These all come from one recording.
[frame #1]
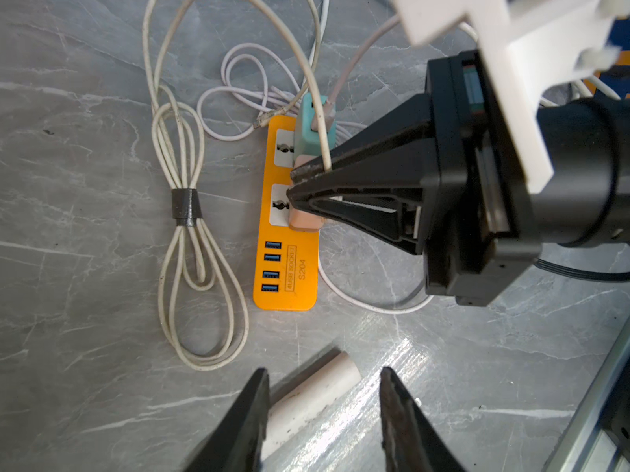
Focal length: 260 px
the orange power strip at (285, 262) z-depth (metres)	0.21
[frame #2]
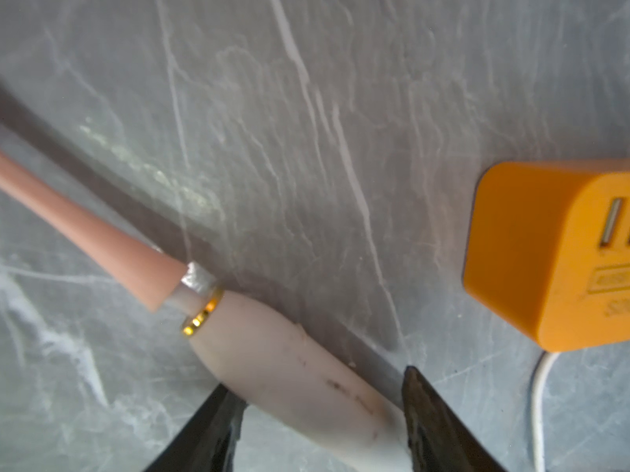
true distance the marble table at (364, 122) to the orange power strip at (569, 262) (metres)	0.07
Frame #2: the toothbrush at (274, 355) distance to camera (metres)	0.07
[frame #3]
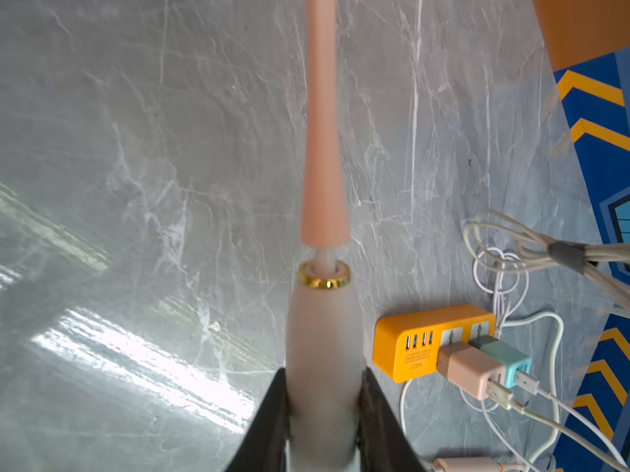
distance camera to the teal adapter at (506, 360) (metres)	0.26
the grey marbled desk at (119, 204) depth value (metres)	0.17
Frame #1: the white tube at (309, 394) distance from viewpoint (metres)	0.20
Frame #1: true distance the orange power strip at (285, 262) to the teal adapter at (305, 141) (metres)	0.09
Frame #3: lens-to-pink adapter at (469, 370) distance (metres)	0.24
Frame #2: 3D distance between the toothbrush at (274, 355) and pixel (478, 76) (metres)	0.10
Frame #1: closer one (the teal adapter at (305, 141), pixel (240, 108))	teal adapter at (305, 141)
